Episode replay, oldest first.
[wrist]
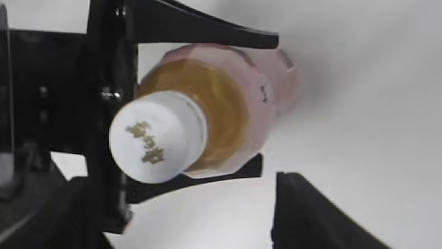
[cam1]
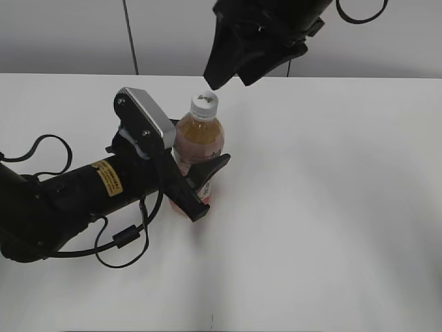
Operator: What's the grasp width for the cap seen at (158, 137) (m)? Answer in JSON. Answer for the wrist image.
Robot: {"value_m": 0.034}
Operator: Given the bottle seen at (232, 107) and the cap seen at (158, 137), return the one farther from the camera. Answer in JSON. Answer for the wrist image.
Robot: {"value": "bottle"}
